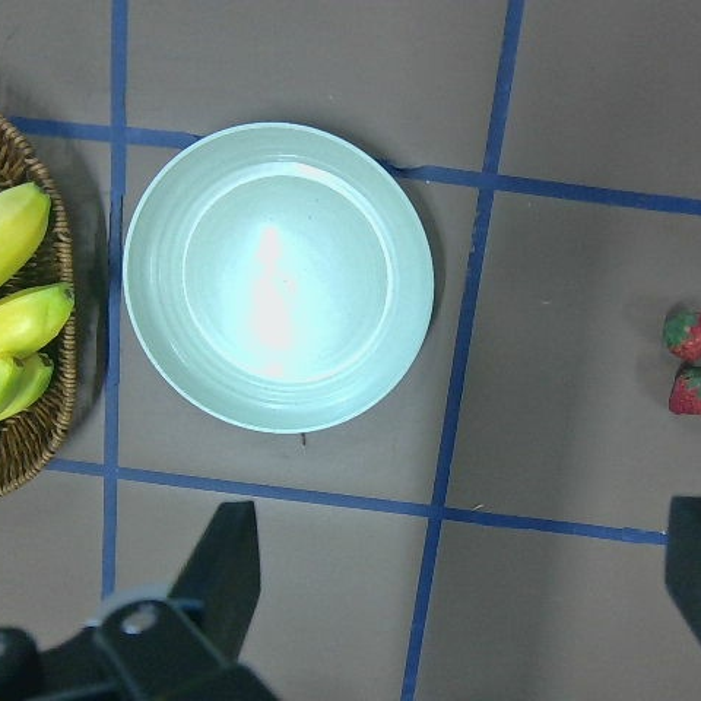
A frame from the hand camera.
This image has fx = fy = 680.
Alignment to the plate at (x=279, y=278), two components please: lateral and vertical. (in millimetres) left 105, up 24
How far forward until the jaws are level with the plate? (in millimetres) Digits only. 297
